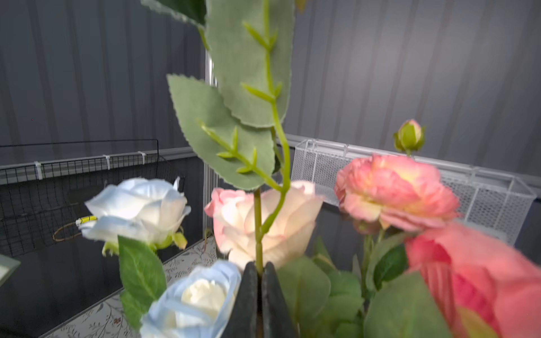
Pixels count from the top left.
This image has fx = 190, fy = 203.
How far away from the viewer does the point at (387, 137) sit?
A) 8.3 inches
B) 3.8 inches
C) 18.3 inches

C

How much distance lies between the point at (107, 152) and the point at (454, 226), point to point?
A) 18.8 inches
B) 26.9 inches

B

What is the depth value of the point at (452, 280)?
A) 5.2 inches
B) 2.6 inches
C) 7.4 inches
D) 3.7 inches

D

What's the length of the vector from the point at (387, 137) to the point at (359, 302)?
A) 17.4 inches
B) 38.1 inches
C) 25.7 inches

A

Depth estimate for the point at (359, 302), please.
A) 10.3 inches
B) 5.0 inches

B

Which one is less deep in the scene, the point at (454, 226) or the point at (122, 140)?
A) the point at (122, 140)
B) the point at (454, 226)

B

